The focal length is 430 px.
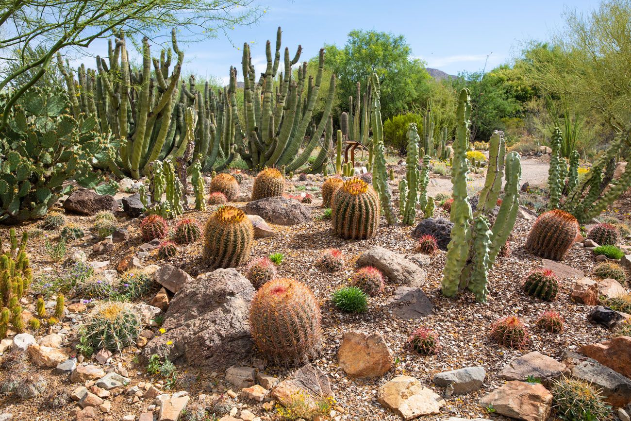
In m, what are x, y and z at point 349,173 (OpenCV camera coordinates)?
(0.97, -1.06, 12.23)

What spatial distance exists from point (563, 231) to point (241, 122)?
1884cm

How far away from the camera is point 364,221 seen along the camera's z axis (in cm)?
638

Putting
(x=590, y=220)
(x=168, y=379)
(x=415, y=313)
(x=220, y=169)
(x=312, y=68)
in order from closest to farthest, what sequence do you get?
(x=168, y=379)
(x=415, y=313)
(x=590, y=220)
(x=220, y=169)
(x=312, y=68)

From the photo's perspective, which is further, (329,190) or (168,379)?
(329,190)

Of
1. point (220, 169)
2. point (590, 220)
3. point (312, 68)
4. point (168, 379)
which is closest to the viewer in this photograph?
point (168, 379)

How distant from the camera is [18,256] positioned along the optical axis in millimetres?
5328

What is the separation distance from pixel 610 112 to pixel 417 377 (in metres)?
15.2

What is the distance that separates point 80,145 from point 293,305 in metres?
5.46

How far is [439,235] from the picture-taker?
6480 millimetres

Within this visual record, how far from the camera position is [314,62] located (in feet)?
123

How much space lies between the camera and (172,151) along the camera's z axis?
12406 millimetres

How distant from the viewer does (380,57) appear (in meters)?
35.6

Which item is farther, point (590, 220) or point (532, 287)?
point (590, 220)

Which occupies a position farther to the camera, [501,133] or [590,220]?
[590,220]

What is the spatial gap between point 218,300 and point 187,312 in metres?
0.34

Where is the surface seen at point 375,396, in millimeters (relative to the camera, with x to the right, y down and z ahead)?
(498, 1548, 3586)

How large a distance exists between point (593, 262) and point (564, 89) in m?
13.2

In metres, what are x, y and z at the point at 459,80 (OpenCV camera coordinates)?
(12.07, -10.91, 36.19)

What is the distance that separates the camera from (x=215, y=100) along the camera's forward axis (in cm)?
1648

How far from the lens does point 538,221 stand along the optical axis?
6.54 m

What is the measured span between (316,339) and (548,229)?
4306 millimetres

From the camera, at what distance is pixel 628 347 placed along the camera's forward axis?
12.6 ft
